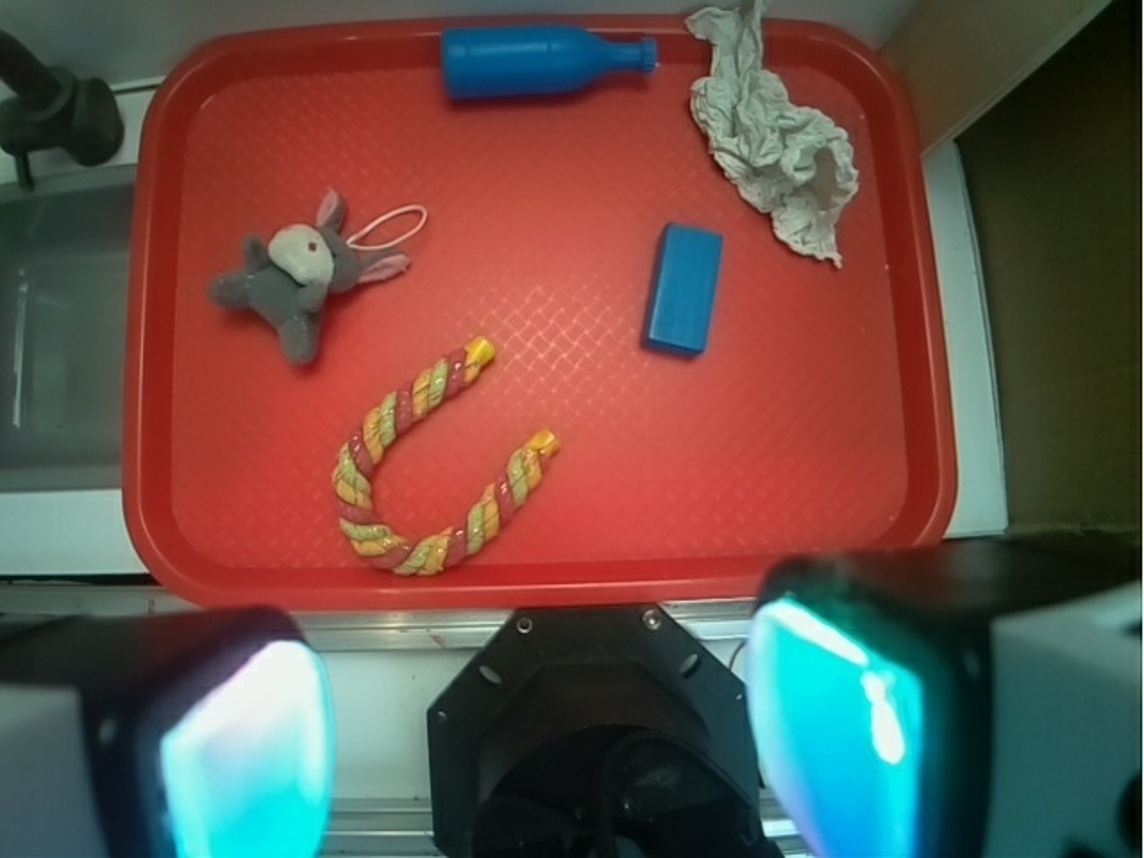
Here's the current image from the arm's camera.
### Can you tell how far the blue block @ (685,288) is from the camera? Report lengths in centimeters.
27.9cm

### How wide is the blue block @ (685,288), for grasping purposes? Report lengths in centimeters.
3.2cm

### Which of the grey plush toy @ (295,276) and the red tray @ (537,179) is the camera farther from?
the red tray

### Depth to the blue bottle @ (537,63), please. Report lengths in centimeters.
28.2cm

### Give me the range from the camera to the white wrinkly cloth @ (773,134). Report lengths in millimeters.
287mm

